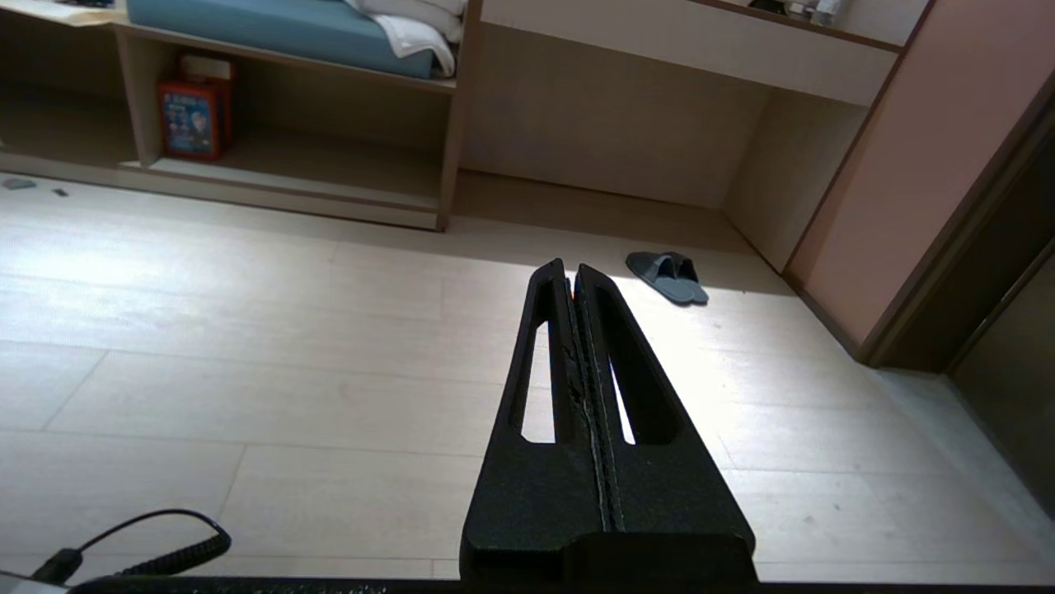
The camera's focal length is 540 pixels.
Query: Distance of the paler-lit slipper at 664,271 relative to the blue cushion at 316,30? Answer in a sentence.
Result: The 3D distance between the blue cushion at 316,30 and the paler-lit slipper at 664,271 comes to 3.8ft.
Query: What depth would a depth sensor at the camera report for the blue cushion? Answer in a sentence.
Result: From where the picture was taken, the blue cushion is about 4.3ft away.
